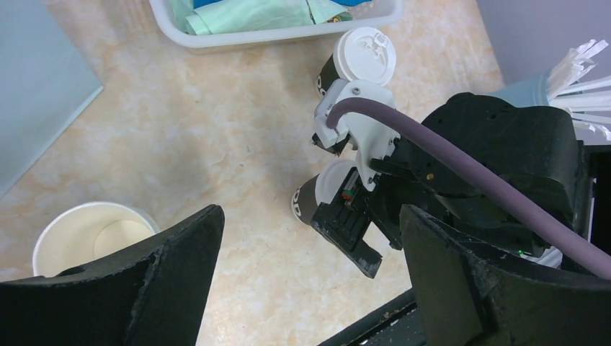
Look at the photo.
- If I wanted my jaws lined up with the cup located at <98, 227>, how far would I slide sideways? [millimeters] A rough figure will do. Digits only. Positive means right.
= -219
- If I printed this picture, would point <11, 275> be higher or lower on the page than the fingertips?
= Lower.
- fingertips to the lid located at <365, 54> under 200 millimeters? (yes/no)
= No.
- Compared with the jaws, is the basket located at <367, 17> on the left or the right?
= right
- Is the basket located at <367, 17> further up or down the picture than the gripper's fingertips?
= Up.
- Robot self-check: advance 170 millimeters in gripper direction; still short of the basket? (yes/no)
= Yes.
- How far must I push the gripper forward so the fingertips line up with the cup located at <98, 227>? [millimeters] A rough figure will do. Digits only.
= 81
